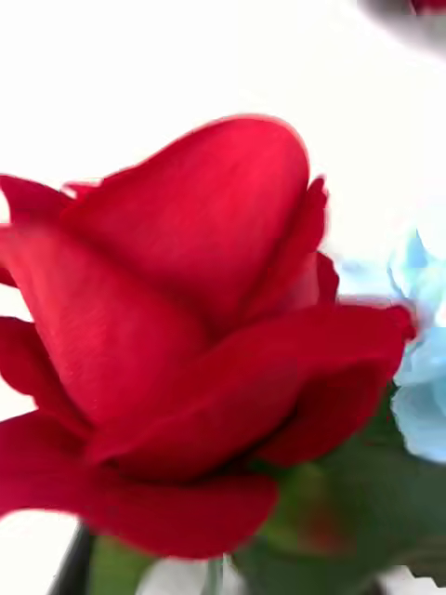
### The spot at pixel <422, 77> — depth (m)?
0.129

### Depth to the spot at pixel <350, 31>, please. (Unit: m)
0.126

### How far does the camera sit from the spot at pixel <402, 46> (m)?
0.128

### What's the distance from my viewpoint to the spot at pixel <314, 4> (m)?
0.124

